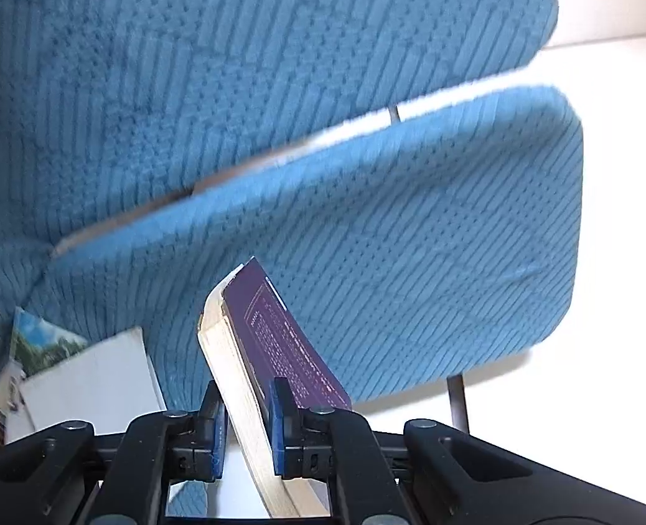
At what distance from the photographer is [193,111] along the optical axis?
0.346 m

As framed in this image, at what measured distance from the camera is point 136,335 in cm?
49.5

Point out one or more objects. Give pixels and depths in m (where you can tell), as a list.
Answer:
- white booklet (92, 385): 0.415 m
- purple book (285, 340)

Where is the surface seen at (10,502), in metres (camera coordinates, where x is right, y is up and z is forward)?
(-0.047, -0.037, 0.052)

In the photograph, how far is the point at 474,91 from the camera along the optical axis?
1.155ft

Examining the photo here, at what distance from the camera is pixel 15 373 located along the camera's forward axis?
0.326 metres

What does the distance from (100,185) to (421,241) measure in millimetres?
299

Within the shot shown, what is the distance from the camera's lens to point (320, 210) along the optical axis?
15.40 inches

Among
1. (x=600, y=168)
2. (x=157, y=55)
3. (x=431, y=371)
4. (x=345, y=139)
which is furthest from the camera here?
(x=600, y=168)

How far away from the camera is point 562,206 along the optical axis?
16.80 inches

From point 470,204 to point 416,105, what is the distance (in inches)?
4.26

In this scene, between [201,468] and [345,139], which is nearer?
[201,468]

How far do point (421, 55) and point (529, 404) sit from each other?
510 mm

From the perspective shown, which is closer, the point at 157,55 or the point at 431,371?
the point at 157,55

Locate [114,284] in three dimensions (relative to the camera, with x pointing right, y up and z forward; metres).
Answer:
(-0.201, -0.021, 0.418)

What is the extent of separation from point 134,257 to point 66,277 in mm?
82

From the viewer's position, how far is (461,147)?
35.7cm

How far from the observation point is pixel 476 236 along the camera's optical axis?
43.8 centimetres
